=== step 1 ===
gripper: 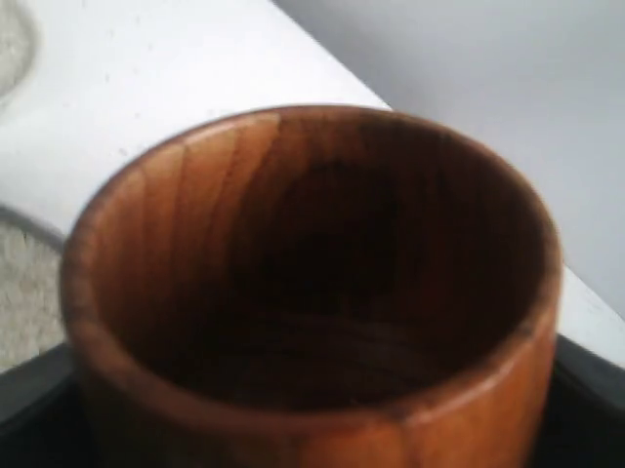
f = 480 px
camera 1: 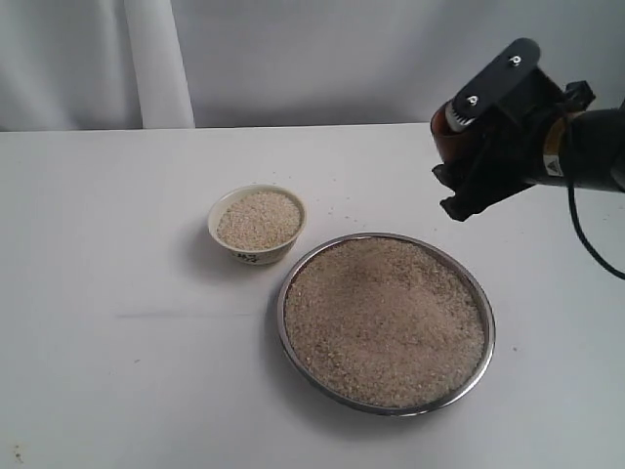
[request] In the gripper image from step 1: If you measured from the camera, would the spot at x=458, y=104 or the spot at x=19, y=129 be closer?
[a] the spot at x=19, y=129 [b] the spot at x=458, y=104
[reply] a
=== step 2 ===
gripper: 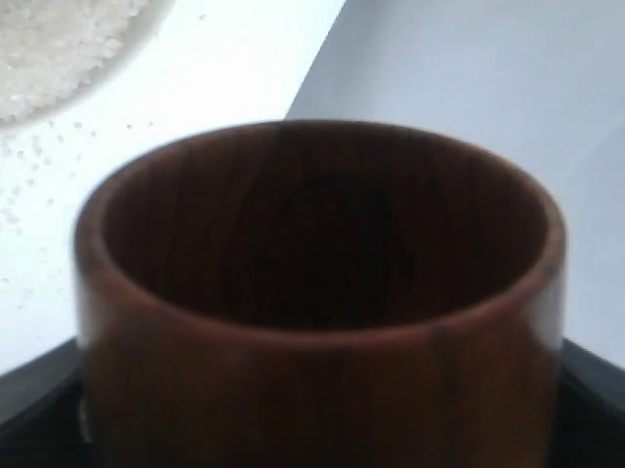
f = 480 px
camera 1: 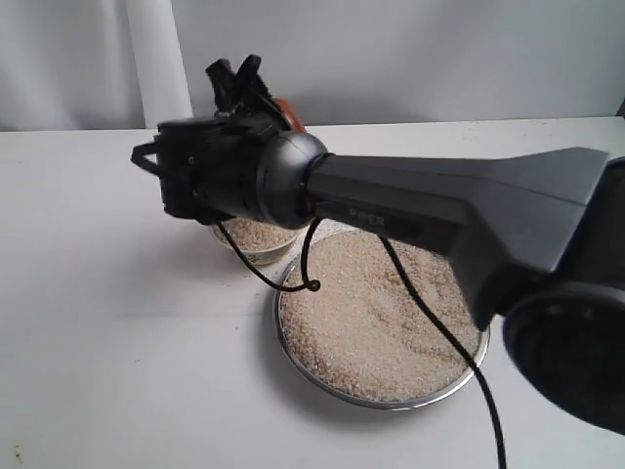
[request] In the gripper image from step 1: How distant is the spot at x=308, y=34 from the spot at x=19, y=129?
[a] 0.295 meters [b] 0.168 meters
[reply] a
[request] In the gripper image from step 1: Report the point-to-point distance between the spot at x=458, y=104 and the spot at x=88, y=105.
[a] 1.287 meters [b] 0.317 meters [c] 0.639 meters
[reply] b
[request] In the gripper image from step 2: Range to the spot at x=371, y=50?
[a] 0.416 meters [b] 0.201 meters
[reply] a
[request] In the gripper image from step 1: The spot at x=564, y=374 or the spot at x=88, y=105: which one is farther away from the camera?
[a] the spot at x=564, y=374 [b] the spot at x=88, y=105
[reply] b
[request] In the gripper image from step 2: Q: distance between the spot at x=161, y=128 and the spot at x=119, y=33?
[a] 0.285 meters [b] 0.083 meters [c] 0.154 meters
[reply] c
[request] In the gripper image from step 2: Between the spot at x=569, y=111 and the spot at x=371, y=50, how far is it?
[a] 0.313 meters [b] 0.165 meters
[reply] b
